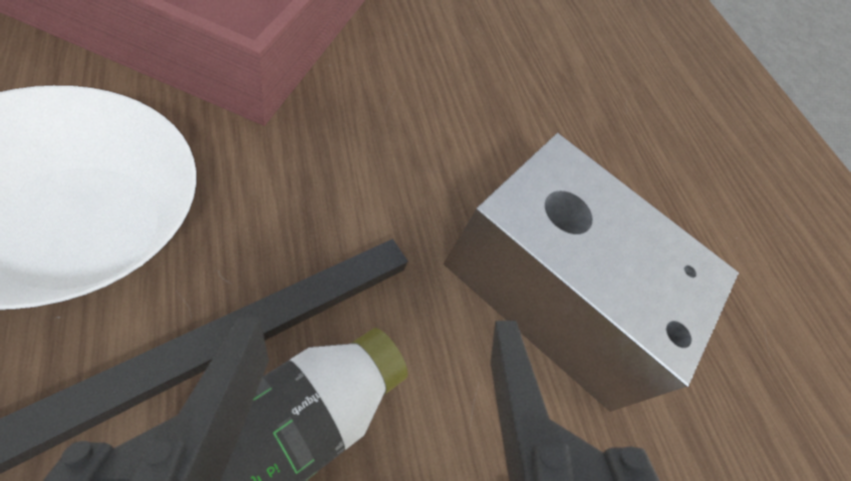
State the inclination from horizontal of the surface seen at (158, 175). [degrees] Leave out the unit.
56
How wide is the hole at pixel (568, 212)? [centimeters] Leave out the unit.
2.9
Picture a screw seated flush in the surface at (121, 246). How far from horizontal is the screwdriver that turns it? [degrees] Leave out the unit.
90
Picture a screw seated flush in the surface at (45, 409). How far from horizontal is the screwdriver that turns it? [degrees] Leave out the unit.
90
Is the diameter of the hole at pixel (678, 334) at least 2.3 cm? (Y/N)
N
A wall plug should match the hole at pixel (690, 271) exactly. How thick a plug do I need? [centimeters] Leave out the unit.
0.8
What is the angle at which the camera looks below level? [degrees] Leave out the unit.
56
